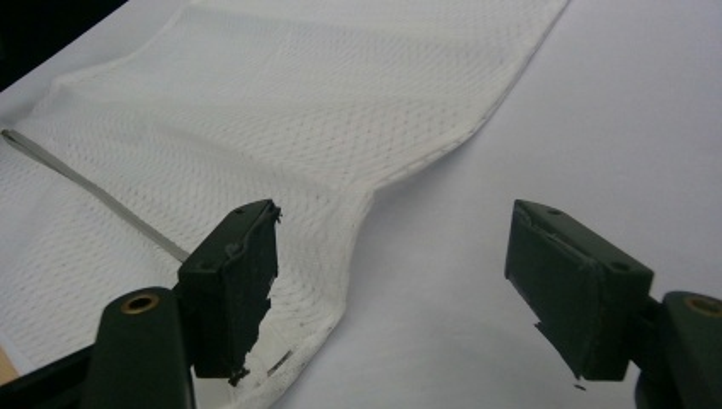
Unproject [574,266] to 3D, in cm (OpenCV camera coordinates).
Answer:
(4.3, 1.2, 7.3)

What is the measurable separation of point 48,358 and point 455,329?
8.25 inches

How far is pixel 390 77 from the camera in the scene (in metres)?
0.254

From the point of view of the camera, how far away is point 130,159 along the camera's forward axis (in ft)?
0.908

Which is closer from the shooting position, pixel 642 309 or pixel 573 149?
pixel 642 309

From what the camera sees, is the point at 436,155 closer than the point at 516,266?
No

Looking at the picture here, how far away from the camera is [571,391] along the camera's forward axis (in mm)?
130

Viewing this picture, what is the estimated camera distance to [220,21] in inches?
14.60

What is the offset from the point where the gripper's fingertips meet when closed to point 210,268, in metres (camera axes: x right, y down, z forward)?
(-0.038, 0.006, -0.041)

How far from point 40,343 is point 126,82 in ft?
0.809

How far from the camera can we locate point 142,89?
1.098 feet

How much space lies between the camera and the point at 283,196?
217mm

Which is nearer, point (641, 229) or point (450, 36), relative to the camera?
point (641, 229)

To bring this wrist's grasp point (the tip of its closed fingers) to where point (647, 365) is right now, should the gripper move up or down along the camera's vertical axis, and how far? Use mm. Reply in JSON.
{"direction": "down", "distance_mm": 22}

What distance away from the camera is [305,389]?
151 mm

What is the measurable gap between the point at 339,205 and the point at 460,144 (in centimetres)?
7.5

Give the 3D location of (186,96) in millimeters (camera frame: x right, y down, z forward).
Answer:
(-145, -90, 307)

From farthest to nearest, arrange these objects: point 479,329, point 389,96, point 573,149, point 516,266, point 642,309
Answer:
point 389,96 > point 573,149 > point 479,329 > point 516,266 > point 642,309

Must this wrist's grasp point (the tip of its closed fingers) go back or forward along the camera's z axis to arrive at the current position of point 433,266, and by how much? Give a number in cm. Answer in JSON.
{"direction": "forward", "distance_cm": 5.7}

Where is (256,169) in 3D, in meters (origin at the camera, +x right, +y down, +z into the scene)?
(-0.066, -0.022, 0.236)

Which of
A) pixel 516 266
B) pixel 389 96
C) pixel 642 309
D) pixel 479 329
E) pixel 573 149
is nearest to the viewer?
pixel 642 309

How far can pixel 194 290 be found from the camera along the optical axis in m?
0.070

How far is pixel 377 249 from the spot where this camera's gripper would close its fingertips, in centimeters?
7.2

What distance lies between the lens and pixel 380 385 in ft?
0.478

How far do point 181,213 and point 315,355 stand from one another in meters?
0.130

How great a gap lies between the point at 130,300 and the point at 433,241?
5.25 inches

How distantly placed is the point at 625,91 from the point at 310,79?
199 mm
